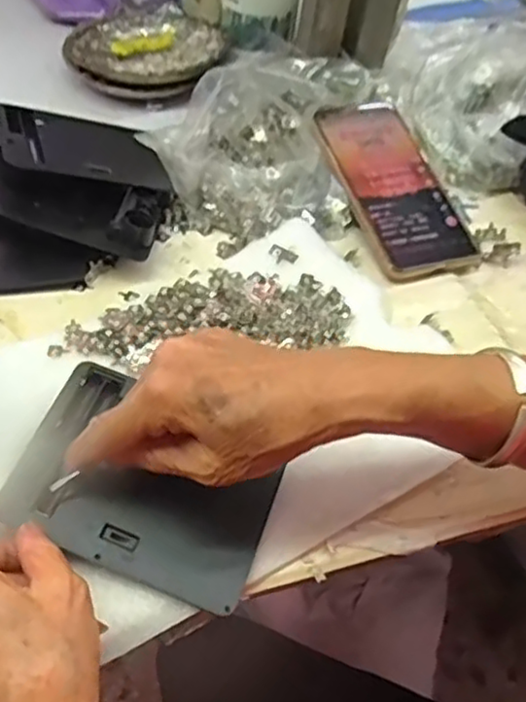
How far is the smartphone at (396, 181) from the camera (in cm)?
50.6
